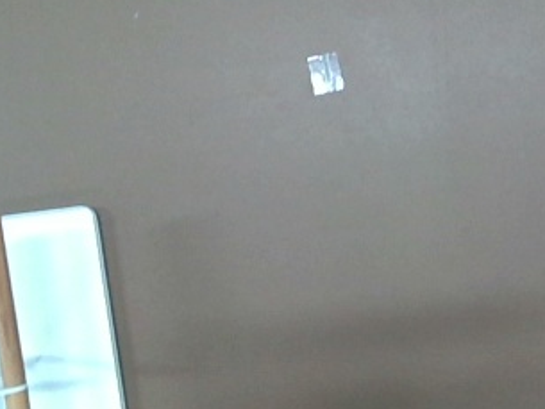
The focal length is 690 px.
How far from the camera would you say the spot at 276,111 is, in metres?
Answer:
0.569 m.
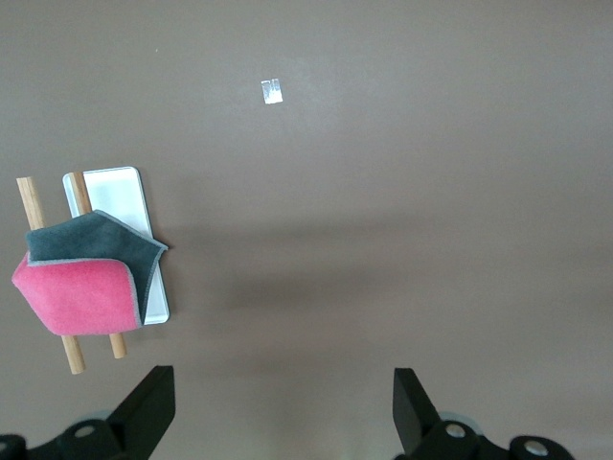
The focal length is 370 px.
How far from the camera would you say the spot at 542,96 is, in metres?
Answer:
0.517 m.
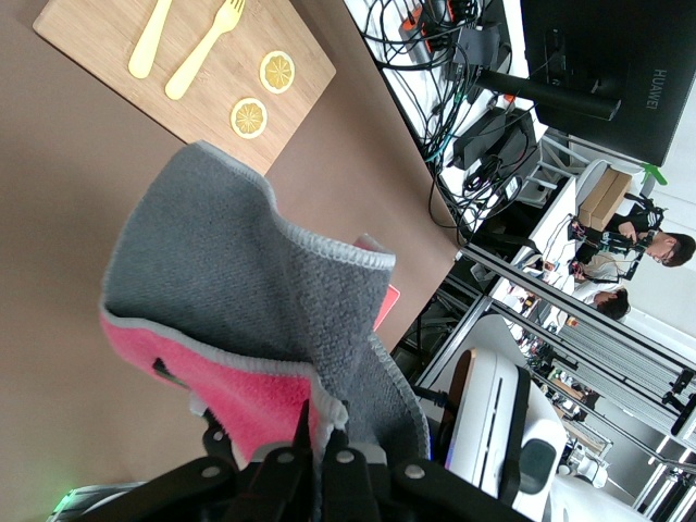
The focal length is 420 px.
How far from the camera would you say the spot at 497,87 is, in metres?
Answer:
0.866 m.
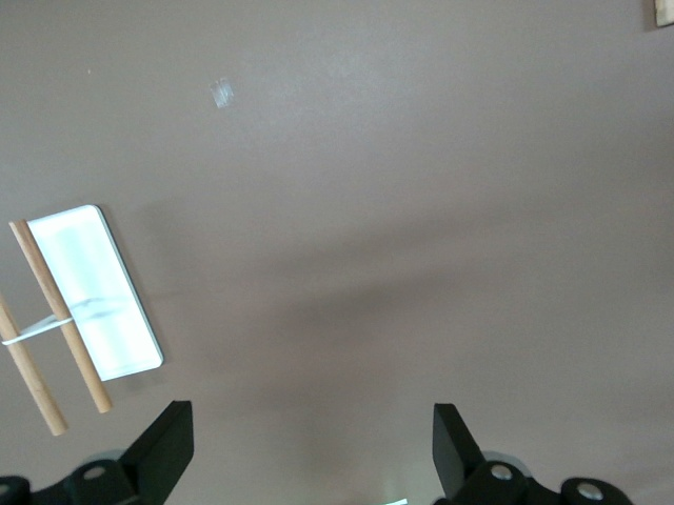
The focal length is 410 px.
How far from the camera would you say the spot at 550,204 is, in metres?
Answer:
0.521 m.
